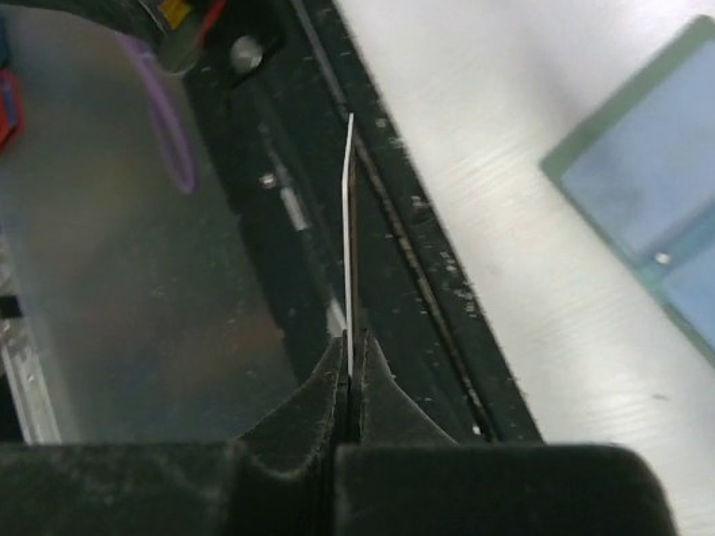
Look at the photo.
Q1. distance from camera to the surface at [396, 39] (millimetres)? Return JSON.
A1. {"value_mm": 348}

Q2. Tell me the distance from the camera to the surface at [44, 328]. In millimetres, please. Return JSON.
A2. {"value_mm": 634}

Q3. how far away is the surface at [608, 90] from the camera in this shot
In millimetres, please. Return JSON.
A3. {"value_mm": 275}

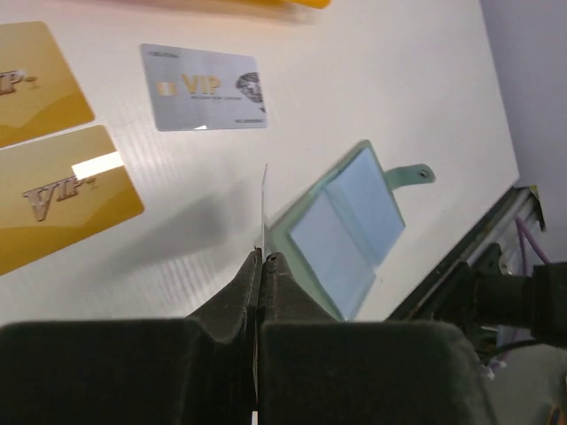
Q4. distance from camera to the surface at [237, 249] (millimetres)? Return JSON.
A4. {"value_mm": 239}

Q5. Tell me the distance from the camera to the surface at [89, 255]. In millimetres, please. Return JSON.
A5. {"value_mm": 182}

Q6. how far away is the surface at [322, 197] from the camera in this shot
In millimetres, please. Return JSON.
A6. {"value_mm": 284}

